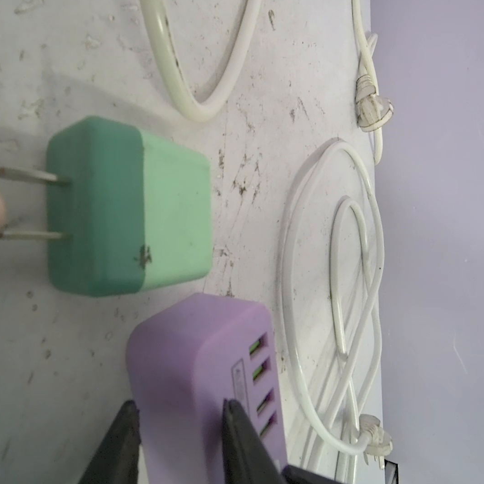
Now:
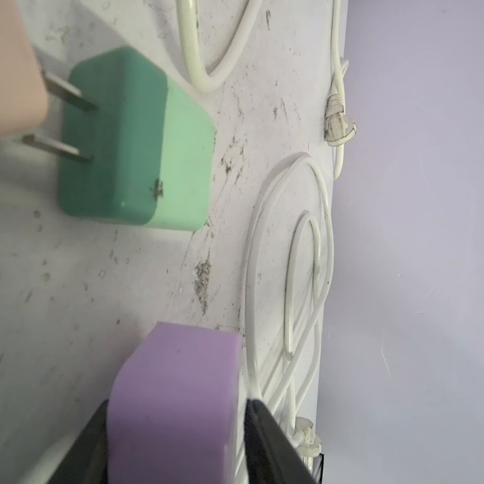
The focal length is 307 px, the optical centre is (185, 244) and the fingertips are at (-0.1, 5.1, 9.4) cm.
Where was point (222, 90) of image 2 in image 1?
[225, 110]
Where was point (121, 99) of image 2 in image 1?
[90, 175]
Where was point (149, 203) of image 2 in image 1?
[136, 272]
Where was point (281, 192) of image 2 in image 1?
[310, 195]
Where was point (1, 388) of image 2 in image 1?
[12, 474]
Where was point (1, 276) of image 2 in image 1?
out of view
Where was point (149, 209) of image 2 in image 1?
[138, 278]
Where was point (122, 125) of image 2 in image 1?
[97, 200]
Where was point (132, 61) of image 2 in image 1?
[97, 132]
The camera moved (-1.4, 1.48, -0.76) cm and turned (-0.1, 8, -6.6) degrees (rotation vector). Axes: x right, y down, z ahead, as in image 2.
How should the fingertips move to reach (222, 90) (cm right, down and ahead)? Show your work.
In image 1: (225, 110)
Lens distortion: small
With the camera's turn undone = (225, 110) rotated by (0.1, -8, 6.6) degrees = (197, 114)
Disparity in x = 197 - 222 = -25 px
Pixels from centre = 197 - 185 = 12 px
Depth = (focal length * move right - pixels from centre * move ahead) / disparity = (307 * (-1.4) - 12 * (-0.76)) / (-25) = (-429.8 - (-9.12)) / (-25) = -420.68 / (-25) = 16.8 cm
Right of the camera ~ 2.0 cm
Down from the camera ~ -7.9 cm
Offset = (right, down, depth) - fingertips = (2.0, -7.9, 16.8) - (-0.1, 5.1, 9.4) = (2.1, -13.0, 7.4) cm
Between the fingers? no
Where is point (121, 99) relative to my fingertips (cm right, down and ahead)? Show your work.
In image 1: (90, 175)
Lens distortion: small
With the camera's turn undone = (90, 175) rotated by (0.1, -8, 6.6) degrees = (50, 157)
Disparity in x = 50 - 121 = -71 px
Pixels from centre = 50 - 185 = -135 px
Depth = (focal length * move right - pixels from centre * move ahead) / disparity = (307 * (-1.4) - (-135) * (-0.76)) / (-71) = (-429.8 - 102.6) / (-71) = -532.4 / (-71) = 7.5 cm
Right of the camera ~ -1.6 cm
Down from the camera ~ -3.3 cm
Offset = (right, down, depth) - fingertips = (-1.6, -3.3, 7.5) - (-0.1, 5.1, 9.4) = (-1.5, -8.4, -1.9) cm
Between the fingers? no
